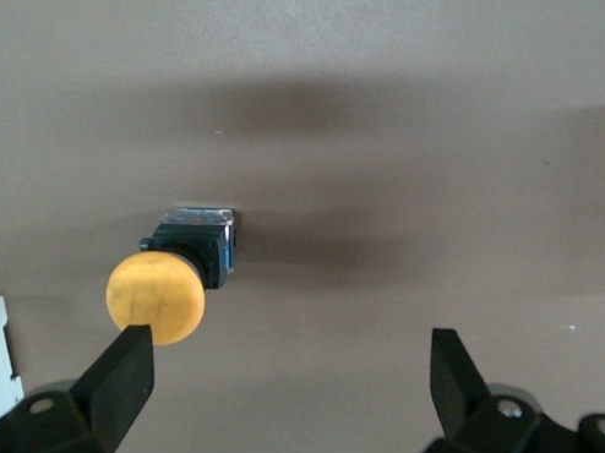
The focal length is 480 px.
Is the yellow button seen at [154, 288] beyond where the jaws end up after a 0.9 cm advance along their pointing direction?
(1) No
(2) Yes
-> (2) Yes
do i go right to grab the yellow button seen at [154, 288]?
(1) No
(2) Yes
-> (1) No
Vertical misalignment, gripper frame, to the yellow button seen at [154, 288]: how much and which way?
-> up 1.1 cm
